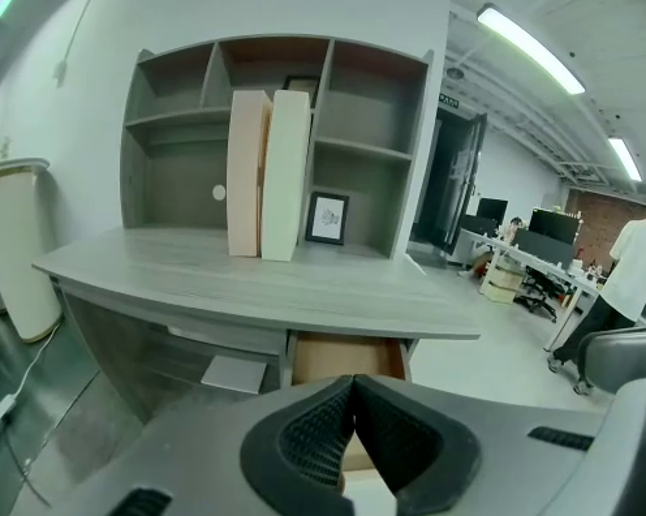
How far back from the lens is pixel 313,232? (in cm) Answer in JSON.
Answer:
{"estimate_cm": 59.0}
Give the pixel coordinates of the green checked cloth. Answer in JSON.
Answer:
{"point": null}
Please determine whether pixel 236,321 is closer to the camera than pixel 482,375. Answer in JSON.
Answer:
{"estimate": true}
